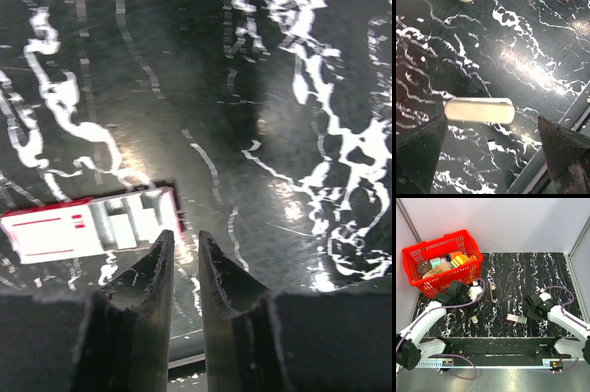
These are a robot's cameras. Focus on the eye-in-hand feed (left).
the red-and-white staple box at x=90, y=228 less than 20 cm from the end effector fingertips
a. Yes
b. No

a. Yes

